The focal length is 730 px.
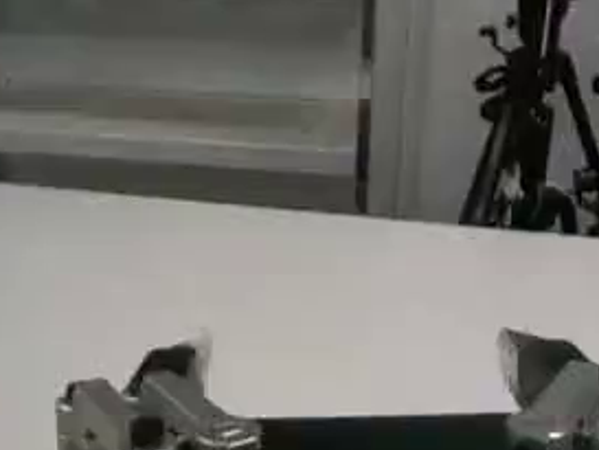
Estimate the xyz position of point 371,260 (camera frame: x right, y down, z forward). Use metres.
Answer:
(0.055, 0.026, 0.548)

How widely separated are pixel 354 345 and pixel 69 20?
131.4cm

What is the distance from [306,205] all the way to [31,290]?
1006 millimetres

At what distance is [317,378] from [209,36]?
1.18 m

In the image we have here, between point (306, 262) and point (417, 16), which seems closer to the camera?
point (306, 262)

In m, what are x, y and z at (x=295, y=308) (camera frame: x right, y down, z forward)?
(-0.002, 0.054, 0.476)

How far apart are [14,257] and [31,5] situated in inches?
45.52

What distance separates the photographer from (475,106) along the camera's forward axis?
1.54 m

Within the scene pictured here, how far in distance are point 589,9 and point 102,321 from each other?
131.7cm

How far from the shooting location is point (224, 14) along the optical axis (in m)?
1.45

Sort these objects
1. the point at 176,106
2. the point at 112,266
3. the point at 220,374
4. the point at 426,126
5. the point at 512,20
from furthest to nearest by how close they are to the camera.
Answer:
1. the point at 426,126
2. the point at 176,106
3. the point at 512,20
4. the point at 112,266
5. the point at 220,374

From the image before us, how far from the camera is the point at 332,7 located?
1.39 metres

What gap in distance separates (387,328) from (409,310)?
0.03m

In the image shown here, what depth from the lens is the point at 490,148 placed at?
127.9 cm

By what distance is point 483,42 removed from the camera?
150.2 centimetres

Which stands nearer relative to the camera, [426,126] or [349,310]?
[349,310]

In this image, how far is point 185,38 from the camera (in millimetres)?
1481

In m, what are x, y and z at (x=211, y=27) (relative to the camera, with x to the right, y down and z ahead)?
(-0.175, -0.396, 1.461)

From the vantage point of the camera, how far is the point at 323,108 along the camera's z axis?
4.445 ft

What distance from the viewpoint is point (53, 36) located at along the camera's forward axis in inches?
61.09

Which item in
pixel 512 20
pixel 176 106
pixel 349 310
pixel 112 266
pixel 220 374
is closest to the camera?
pixel 220 374

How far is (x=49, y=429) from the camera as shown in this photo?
0.35 metres

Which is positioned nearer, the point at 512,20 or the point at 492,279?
the point at 492,279
